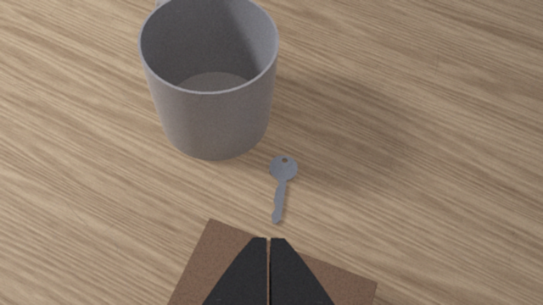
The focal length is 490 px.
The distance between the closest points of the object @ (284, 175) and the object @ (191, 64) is 17 mm.
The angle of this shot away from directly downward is 31°.
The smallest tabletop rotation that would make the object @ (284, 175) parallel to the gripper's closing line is 89°.
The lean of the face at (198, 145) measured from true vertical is 3°.
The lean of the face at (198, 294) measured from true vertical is 90°.
